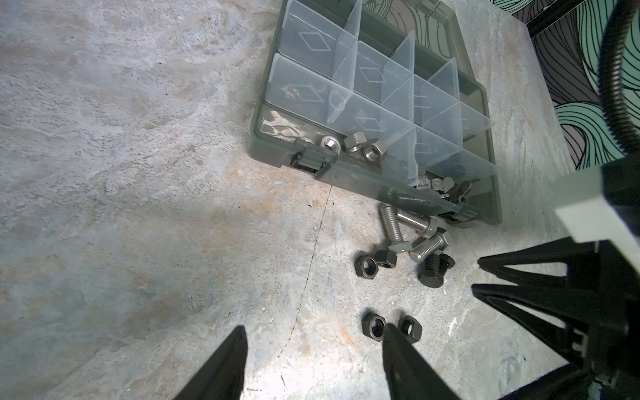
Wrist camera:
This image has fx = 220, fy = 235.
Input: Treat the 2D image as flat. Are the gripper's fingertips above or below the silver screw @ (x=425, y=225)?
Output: Below
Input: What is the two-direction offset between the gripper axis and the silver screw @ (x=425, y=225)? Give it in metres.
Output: Right: 0.129 m and down: 0.046 m
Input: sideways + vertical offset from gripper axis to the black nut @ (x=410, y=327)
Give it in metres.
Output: Right: 0.097 m and down: 0.114 m
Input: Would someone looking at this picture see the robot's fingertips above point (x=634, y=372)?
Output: Yes
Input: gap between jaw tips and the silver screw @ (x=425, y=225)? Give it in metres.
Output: 0.208 m
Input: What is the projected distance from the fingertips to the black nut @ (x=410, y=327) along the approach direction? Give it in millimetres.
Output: 87 mm
